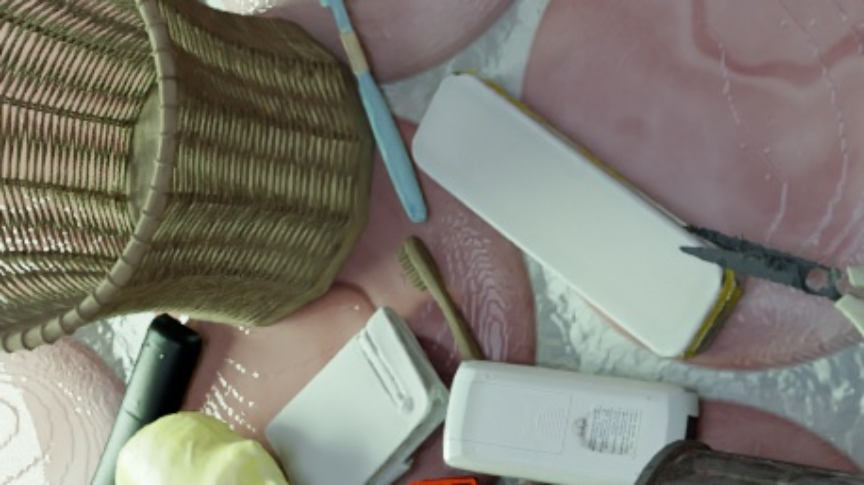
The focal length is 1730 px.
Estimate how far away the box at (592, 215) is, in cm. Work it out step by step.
Edge pixels: (431, 99), (717, 324)
True size ≈ 19.4 cm
Size in pixels = √((717 - 431)² + (324 - 99)²) = 364 px
Distance = focal length × true size / size in pixels = 1730 × 19.4 / 364 = 92.2 cm
